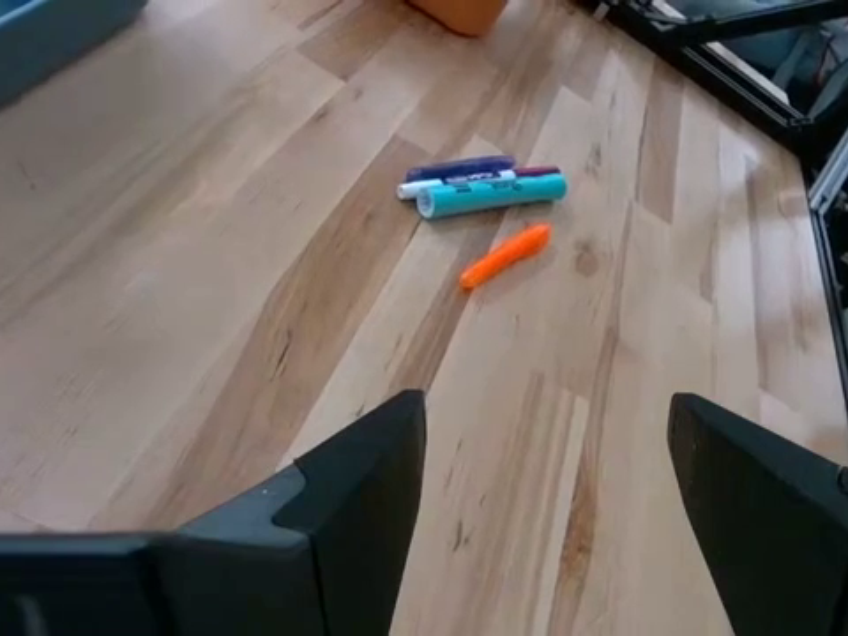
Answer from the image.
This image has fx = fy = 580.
Could you work out how far sideways the hand must move to line up with the teal marker, in mm?
left: 40 millimeters
sideways and vertical correction to aim the gripper at the blue bin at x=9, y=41, in mm?
left: 210 millimeters / up: 84 millimeters
The blue bin is how far from the camera, in mm?
approximately 228 millimeters
In the direction the gripper is pointing, how far off is the teal marker, in mm?
approximately 254 millimeters
